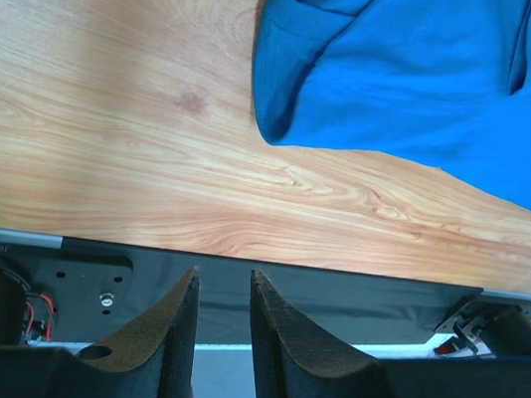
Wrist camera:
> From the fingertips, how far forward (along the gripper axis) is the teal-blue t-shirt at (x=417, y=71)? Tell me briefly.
Approx. 142 millimeters.
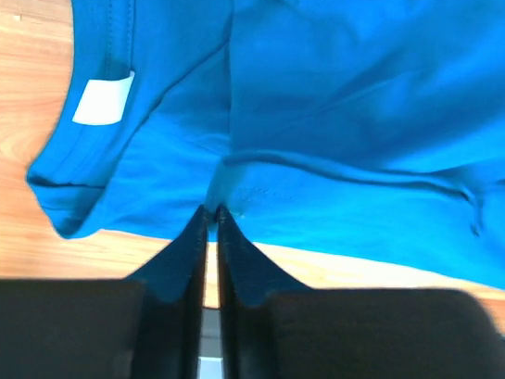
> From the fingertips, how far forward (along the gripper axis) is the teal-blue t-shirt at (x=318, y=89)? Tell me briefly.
Approx. 48 millimeters.
